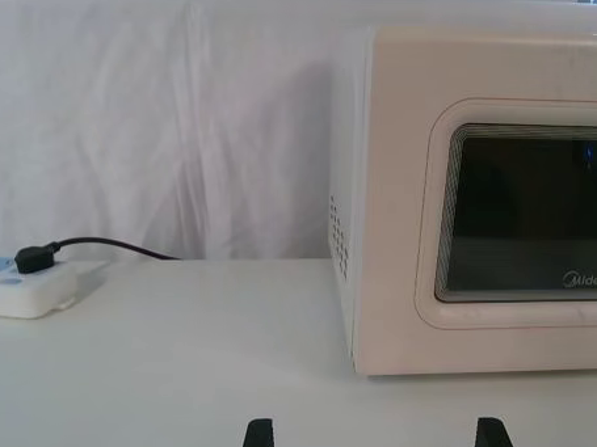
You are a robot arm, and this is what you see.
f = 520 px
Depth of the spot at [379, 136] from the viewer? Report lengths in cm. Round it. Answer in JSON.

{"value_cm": 31}

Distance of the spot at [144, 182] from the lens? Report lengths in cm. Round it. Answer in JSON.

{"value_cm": 68}

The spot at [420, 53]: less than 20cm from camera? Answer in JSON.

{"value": false}

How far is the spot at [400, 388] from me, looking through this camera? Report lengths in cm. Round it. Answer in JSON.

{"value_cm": 38}

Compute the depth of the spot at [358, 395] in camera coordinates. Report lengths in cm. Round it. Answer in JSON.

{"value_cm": 37}

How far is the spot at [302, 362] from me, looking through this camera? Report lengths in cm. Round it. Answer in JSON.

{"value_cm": 42}

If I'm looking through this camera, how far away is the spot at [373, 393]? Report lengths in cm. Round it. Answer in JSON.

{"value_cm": 37}

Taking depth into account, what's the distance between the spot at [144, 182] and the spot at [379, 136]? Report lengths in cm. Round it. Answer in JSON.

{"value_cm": 44}

